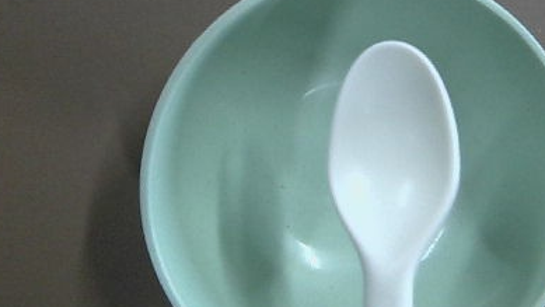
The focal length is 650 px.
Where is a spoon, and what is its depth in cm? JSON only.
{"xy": [392, 142], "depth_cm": 17.8}
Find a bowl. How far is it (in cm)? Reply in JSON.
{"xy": [252, 257], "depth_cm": 23.0}
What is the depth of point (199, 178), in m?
0.214
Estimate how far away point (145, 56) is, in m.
0.242
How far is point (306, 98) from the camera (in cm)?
24.0
